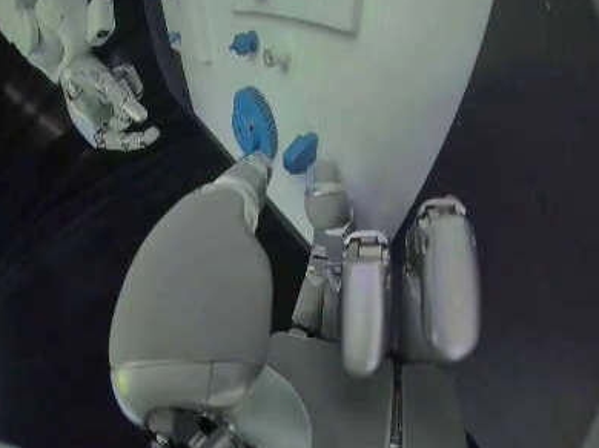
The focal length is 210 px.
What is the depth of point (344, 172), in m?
0.158
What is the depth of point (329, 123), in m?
0.145
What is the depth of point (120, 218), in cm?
69.3
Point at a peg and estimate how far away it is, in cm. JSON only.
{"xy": [298, 152], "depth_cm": 15.8}
